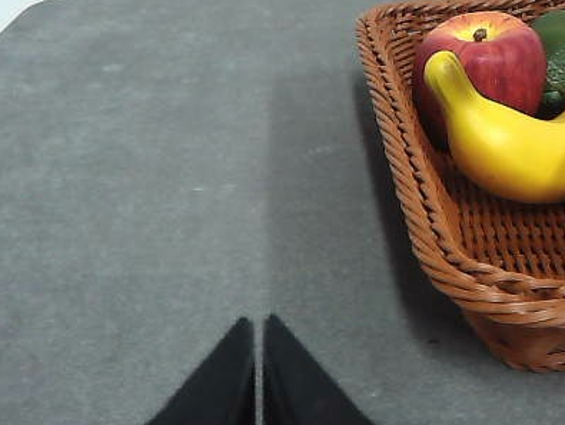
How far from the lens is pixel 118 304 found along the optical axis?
0.981 feet

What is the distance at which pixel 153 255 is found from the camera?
0.33m

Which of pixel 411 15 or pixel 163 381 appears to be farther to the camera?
pixel 411 15

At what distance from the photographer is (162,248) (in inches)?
13.00

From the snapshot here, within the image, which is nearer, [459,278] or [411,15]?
[459,278]

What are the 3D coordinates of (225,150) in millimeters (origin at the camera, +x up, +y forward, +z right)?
(39, 407, -36)

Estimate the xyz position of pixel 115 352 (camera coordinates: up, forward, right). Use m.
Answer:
(-0.059, 0.275, -0.071)

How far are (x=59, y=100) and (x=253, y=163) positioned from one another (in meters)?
0.18

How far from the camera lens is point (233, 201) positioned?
36.2cm

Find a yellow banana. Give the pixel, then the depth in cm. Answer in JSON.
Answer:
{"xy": [549, 128], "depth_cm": 30.0}

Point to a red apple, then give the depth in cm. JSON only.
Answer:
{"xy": [484, 57], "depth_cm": 33.1}

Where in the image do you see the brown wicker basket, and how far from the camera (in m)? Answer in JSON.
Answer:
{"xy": [507, 286], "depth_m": 0.212}

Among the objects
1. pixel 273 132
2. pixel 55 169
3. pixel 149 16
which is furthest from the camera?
pixel 149 16

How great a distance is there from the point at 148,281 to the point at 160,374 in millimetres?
58

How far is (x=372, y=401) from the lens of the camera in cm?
25.2

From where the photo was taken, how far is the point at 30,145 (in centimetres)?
42.2

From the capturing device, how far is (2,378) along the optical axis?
26.6 centimetres

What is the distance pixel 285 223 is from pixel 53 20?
42.8cm

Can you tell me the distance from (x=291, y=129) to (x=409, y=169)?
0.17 m

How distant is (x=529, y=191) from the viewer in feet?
0.99
